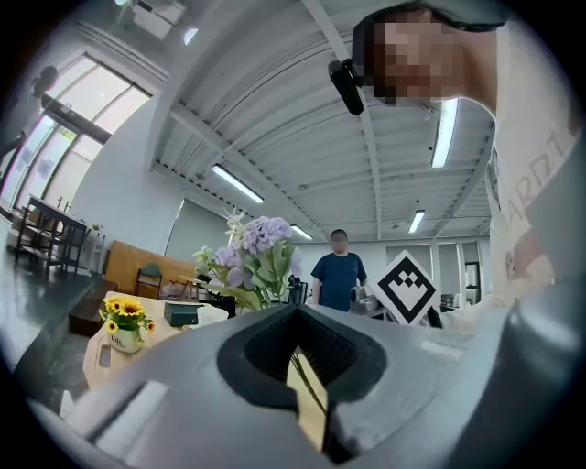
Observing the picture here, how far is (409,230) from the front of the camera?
2.994 metres

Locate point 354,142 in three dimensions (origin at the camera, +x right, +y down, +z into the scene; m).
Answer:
(0.833, -1.292, 1.617)

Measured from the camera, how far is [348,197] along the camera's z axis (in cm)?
284.8

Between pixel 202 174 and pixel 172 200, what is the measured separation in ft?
4.567

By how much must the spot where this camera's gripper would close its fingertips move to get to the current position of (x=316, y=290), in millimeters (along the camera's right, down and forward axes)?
(234, 564, 1358)

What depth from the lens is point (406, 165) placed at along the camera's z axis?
170.2 centimetres

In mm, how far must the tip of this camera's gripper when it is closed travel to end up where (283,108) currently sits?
1793

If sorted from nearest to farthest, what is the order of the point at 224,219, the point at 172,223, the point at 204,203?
the point at 172,223, the point at 204,203, the point at 224,219

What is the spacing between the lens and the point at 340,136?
158.7 cm

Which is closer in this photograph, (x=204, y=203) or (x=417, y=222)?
(x=417, y=222)

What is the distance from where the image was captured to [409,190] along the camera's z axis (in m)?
2.170

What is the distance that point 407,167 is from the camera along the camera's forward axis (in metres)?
1.725

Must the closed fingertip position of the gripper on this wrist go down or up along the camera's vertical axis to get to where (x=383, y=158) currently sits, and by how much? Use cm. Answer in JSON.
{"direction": "up", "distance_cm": 122.2}

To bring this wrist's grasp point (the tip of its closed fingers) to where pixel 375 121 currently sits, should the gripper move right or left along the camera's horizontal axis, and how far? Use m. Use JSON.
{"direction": "right", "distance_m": 0.973}

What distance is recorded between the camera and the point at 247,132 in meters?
1.483

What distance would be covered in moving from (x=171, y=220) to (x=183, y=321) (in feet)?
10.968

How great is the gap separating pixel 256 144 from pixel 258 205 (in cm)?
207.7

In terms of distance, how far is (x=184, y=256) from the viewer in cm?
294.1

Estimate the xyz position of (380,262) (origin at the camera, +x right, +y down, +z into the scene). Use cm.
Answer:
(290.9, 91.6, 421.3)

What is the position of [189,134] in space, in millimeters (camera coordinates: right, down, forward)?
(-1732, -1681, 1654)

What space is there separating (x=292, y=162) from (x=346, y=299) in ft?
7.086

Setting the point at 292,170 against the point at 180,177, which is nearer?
the point at 292,170

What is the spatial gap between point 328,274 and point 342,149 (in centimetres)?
174.6

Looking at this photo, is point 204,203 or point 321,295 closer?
point 321,295

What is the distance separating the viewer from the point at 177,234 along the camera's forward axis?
9.237 ft

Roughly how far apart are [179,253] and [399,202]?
17.372ft

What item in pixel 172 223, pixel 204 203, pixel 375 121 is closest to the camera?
pixel 375 121
